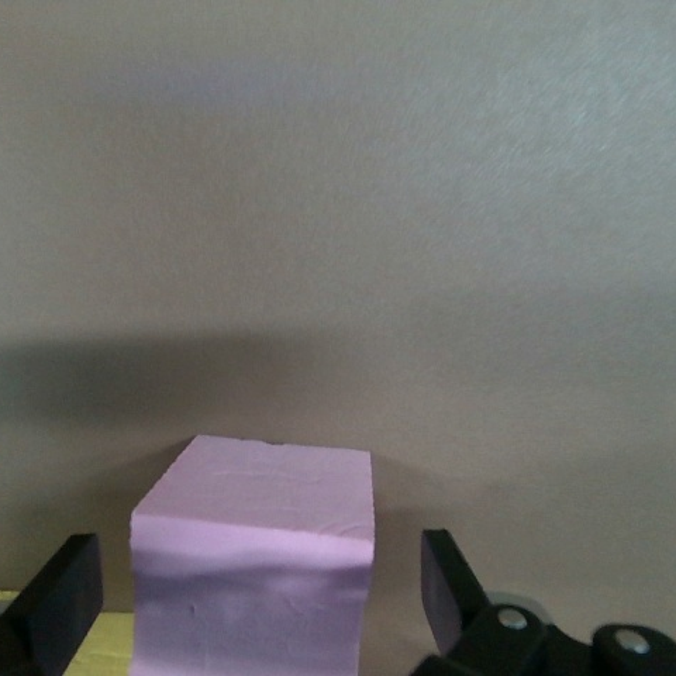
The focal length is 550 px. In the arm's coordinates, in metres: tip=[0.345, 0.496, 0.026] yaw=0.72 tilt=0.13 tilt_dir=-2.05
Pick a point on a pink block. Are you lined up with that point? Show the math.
Pink block: at (255, 593)
Where the gripper would land: (263, 538)
Offset right in the picture ≈ 0.002 m
Offset up in the picture ≈ 0.001 m
Picture right, in the arm's axes = (cos(yaw), sin(yaw)) = (cos(0.72), sin(0.72)) = (0.752, 0.659)
Picture up, in the arm's axes = (-sin(yaw), cos(yaw)) = (-0.659, 0.752)
Move = offset right × picture right + offset up × picture up = 0.002 × (0.752, 0.659) + 0.001 × (-0.659, 0.752) = (0.001, 0.002) m
Goal = tip + move = (0.345, 0.496) + (0.001, 0.002) = (0.346, 0.498) m
Length of the move = √(0.001² + 0.002²) = 0.002 m
Lined up (within 0.02 m)? 0.002 < 0.02, so yes
